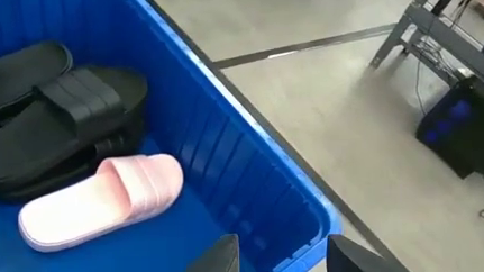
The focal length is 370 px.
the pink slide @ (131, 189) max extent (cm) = 23.1
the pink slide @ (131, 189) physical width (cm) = 8.0
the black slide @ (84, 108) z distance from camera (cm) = 49.7
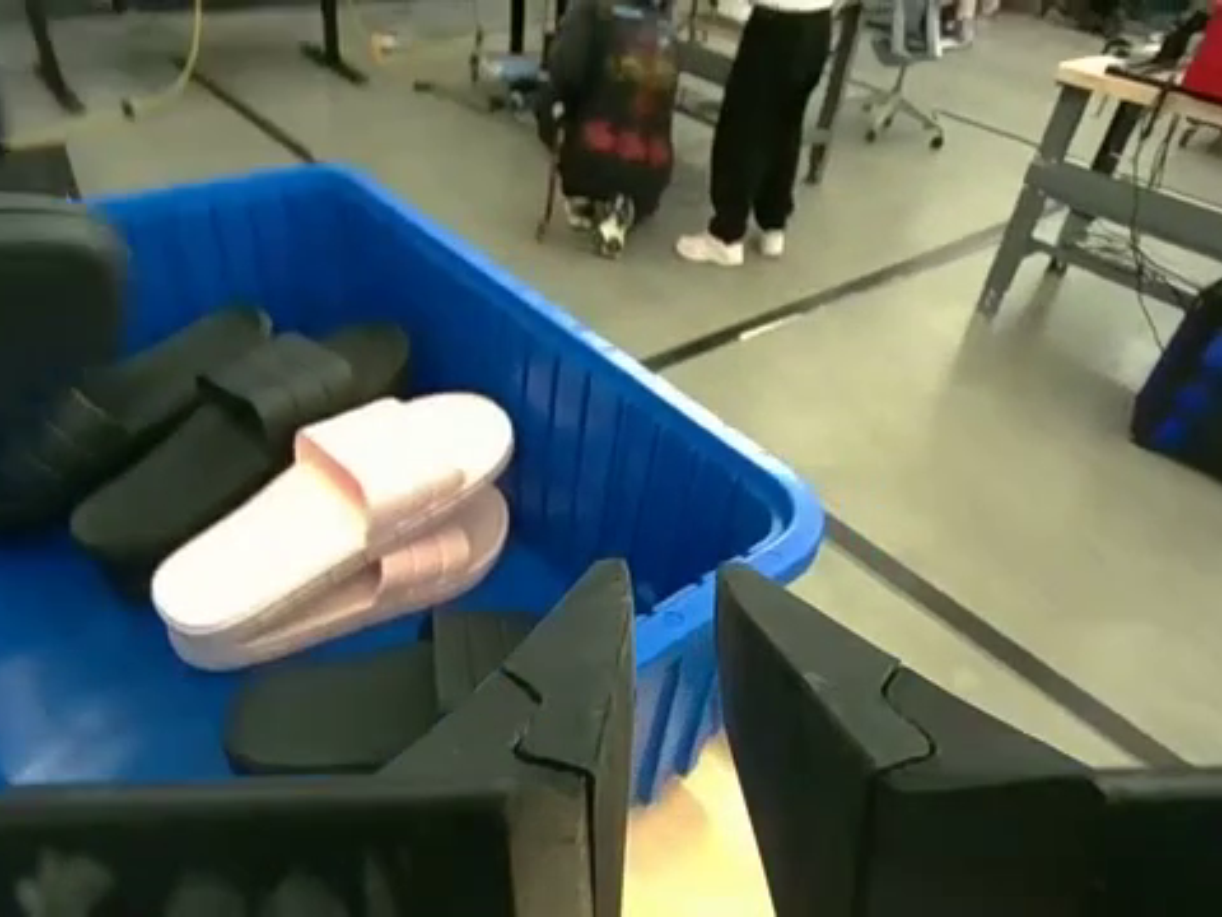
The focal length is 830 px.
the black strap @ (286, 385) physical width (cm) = 8.0
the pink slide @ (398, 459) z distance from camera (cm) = 54.3
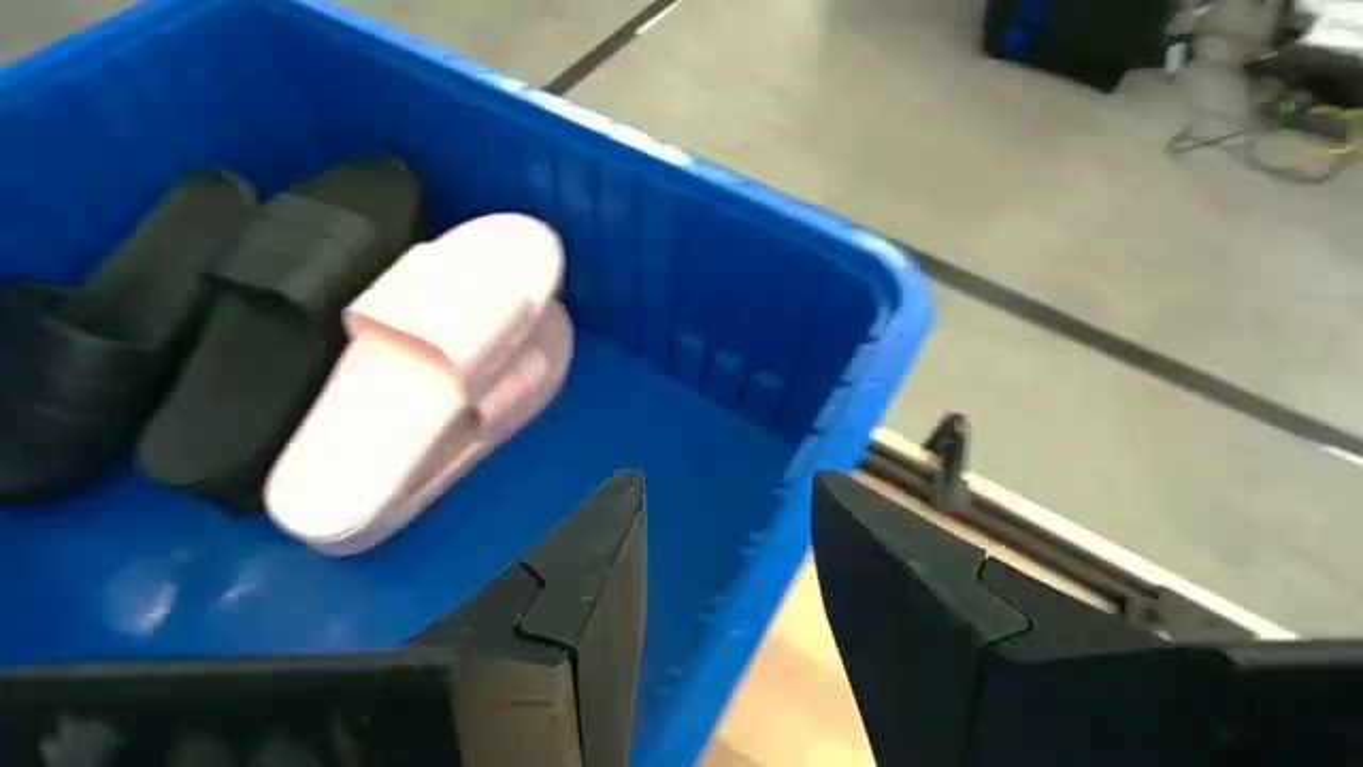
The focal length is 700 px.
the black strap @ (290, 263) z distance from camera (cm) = 44.5
